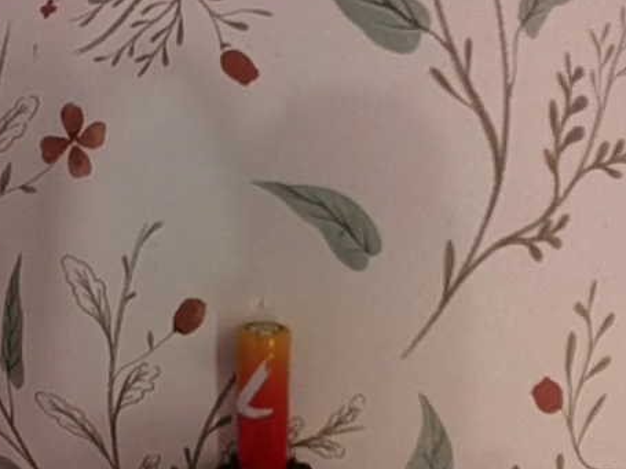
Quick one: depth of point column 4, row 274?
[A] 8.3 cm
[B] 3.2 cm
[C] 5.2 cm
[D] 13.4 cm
[A]

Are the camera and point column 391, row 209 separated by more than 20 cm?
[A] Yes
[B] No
[B]

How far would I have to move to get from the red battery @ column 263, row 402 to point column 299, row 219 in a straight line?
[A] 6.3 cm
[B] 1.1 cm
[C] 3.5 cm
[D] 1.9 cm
[C]

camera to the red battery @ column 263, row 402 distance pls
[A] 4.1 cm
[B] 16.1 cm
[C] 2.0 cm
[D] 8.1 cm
[D]

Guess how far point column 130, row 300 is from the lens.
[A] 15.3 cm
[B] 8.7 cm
[B]

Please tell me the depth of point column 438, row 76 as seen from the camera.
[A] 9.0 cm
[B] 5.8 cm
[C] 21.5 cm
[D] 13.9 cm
[A]

